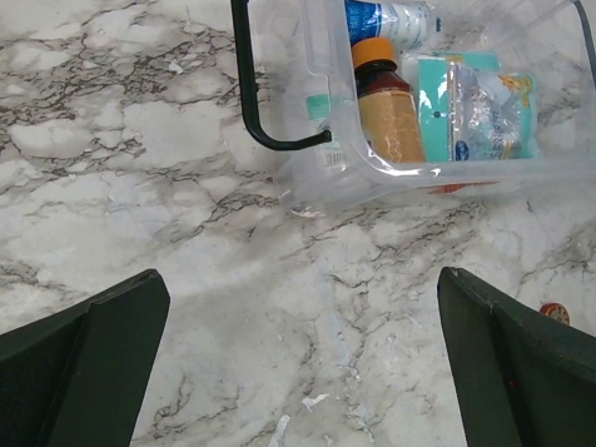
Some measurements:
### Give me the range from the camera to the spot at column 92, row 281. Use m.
Its depth is about 0.273 metres.

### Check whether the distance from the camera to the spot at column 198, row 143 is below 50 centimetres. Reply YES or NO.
YES.

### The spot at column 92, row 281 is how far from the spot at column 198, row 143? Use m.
Around 0.101 metres, point to point.

